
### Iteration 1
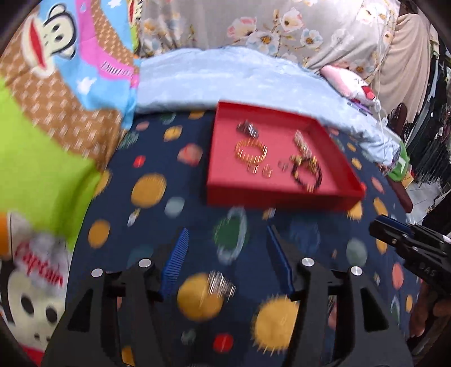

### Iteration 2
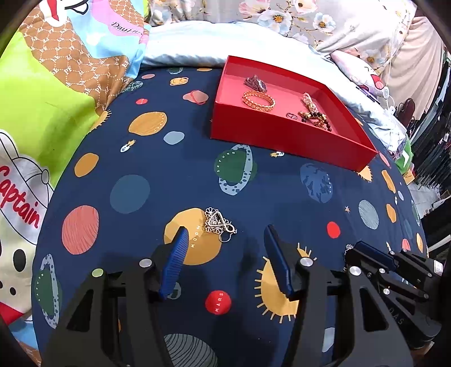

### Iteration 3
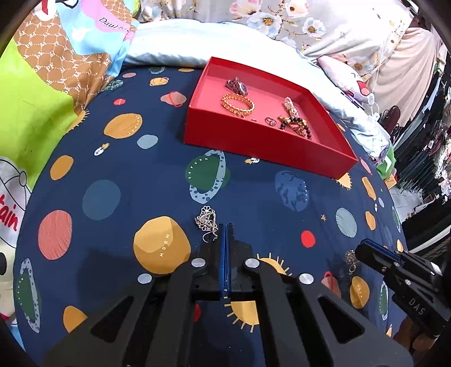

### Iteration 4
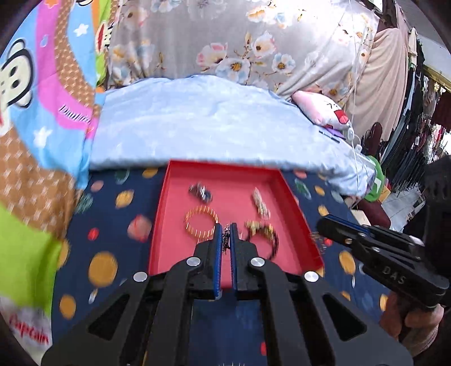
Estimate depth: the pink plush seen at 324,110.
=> 34.8 inches
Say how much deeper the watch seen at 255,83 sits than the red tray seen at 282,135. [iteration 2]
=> 4.5 inches
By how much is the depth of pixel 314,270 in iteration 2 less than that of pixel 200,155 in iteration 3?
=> 4.8 inches
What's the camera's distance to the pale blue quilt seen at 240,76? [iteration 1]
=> 21.4 inches
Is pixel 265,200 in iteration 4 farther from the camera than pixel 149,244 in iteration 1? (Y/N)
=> Y
